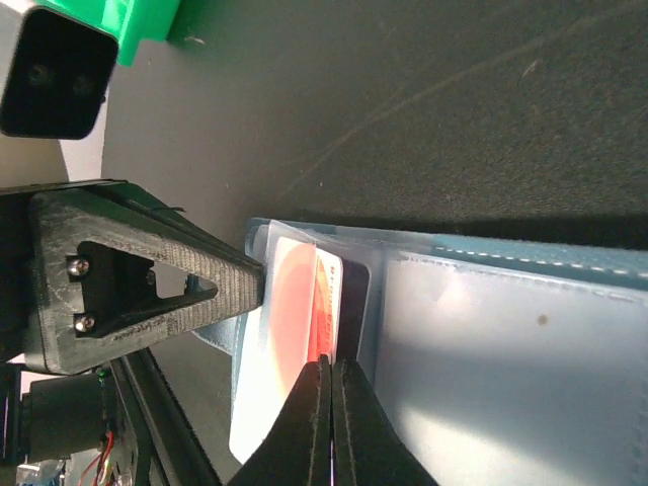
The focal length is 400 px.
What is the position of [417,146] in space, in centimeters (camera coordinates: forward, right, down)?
(10.4, 2.6, -2.6)

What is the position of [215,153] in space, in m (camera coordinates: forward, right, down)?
(0.212, -0.056, -0.049)

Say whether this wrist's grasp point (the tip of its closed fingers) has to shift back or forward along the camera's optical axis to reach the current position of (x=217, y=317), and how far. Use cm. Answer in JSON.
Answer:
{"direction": "forward", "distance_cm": 4.8}

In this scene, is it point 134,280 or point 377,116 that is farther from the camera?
point 134,280

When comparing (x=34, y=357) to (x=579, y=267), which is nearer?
(x=579, y=267)

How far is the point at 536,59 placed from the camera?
3.17 inches

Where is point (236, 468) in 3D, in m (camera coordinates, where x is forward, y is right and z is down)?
(0.176, -0.037, 0.100)

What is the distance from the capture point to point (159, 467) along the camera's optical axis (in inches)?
10.18

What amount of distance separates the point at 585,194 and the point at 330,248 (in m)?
0.066

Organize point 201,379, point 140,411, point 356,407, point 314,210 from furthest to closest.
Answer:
point 140,411
point 201,379
point 314,210
point 356,407

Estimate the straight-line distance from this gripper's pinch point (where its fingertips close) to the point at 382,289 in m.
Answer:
0.028

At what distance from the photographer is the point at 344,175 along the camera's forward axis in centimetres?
12.7

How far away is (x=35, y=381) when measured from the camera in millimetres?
315

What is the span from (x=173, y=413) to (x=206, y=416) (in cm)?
7.7

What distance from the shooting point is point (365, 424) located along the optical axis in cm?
6.2

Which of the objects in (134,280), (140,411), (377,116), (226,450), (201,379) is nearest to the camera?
(377,116)

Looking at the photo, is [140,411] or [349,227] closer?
[349,227]

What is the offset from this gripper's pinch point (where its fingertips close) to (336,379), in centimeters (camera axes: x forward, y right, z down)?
(-1.4, 0.1, -0.6)

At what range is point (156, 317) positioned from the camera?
14.1 cm

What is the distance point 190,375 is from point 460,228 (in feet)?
0.620

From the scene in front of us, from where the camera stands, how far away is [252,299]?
0.143 metres

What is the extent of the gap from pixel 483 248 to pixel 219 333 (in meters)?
0.128

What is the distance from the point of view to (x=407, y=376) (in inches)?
3.92

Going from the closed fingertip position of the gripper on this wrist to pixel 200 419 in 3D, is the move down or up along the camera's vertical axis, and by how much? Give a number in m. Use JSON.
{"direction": "down", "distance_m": 0.061}

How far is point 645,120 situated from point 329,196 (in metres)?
0.084

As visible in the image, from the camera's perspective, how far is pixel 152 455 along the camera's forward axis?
26.9cm

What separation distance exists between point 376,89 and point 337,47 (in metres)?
0.028
